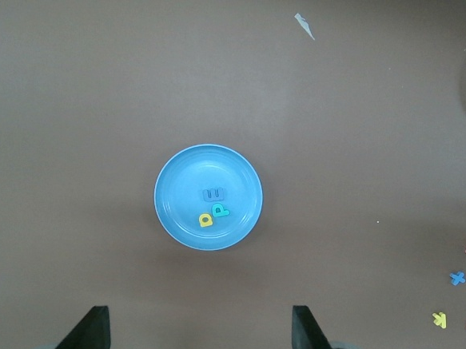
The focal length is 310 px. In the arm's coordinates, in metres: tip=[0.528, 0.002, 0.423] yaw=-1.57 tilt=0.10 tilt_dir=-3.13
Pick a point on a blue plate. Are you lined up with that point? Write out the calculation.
Blue plate: at (209, 195)
Where the gripper would land: (215, 185)
Gap right in the picture: about -0.013 m
Gap up in the picture: about -0.017 m
Picture right, in the arm's axes = (cos(yaw), sin(yaw)) = (cos(-1.57), sin(-1.57)) = (0.001, -1.000)
Picture up, in the arm's axes = (-sin(yaw), cos(yaw)) = (1.000, 0.001)
Move = gap right * picture right + gap up * picture up = -0.013 * (0.001, -1.000) + (-0.017) * (1.000, 0.001) = (-0.017, 0.013) m
Target = tip + move = (0.528, 0.002) + (-0.017, 0.013) = (0.511, 0.015) m
Length of the move = sqrt((-0.017)^2 + 0.013^2) = 0.021 m
Lined up (within 0.02 m)? 0.021 >= 0.02, so no
